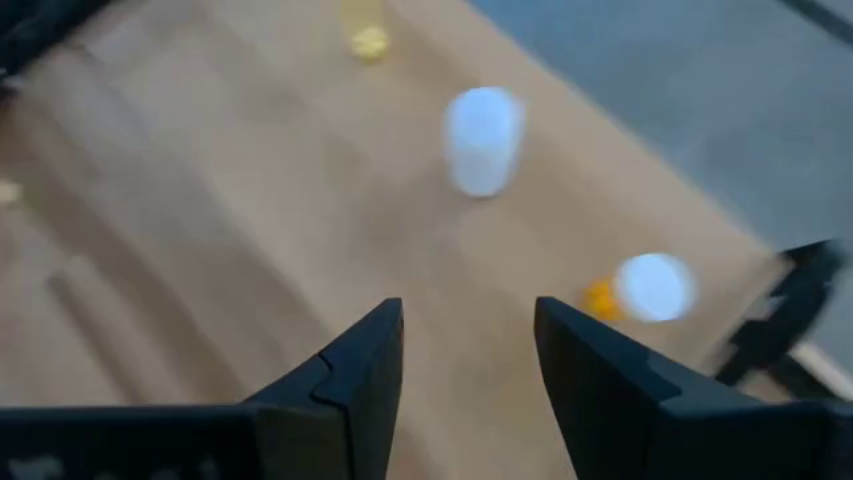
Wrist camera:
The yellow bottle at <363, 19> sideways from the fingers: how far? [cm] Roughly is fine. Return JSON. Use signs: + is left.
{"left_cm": 5}

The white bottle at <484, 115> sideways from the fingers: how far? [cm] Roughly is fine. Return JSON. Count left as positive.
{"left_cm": -1}

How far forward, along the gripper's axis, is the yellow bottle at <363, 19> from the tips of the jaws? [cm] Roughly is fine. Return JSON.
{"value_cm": 18}

